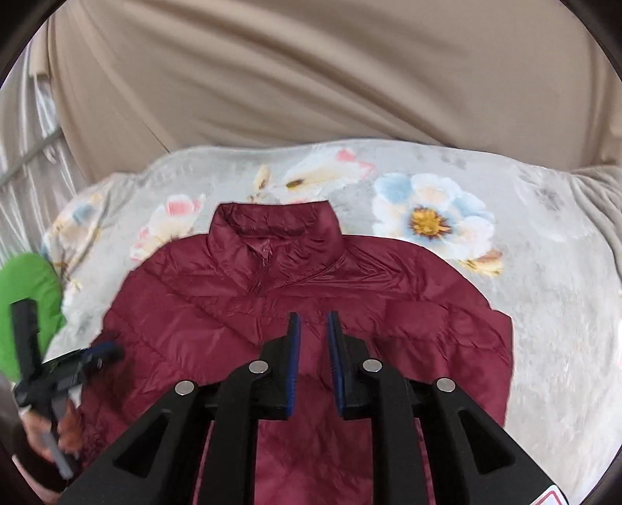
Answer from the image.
Could you check if the maroon quilted puffer jacket at (294, 296) is closer to the camera than 0.4 m? Return a boolean.

true

How far would I have to move to get from the maroon quilted puffer jacket at (294, 296) to the spot at (352, 352) in a straight line? Answer in a sentence.

A straight line from the maroon quilted puffer jacket at (294, 296) to the spot at (352, 352) would be 0.162 m long.

Can you tell how far the beige draped curtain at (311, 77) is from the camera? Answer in a sentence.

Seen from the camera, the beige draped curtain at (311, 77) lies at a depth of 0.297 m.

The spot at (361, 412) is it farther from camera than the spot at (432, 333)? Return a boolean.

false

How far away does the spot at (452, 172) sit from the point where this was shot? Answer in a sentence.

Seen from the camera, the spot at (452, 172) lies at a depth of 0.305 m.

does the spot at (249, 154) sit closer to the lens than the spot at (352, 352) does
Return a boolean.

false

